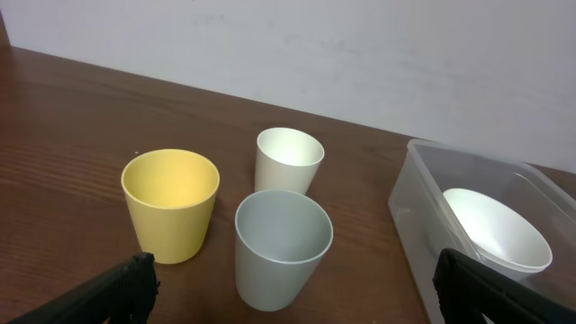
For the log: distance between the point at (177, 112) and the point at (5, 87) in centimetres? 24.8
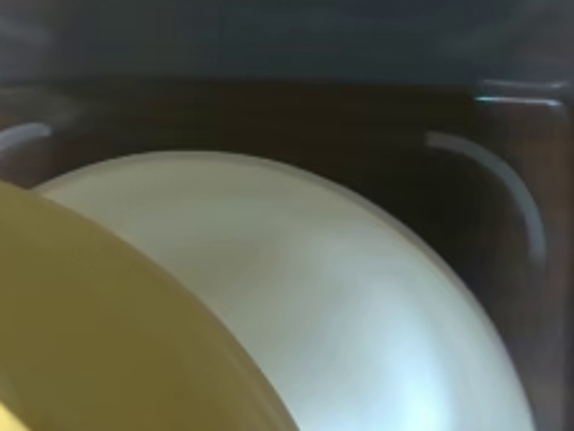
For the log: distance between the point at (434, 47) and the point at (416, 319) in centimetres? 8.2
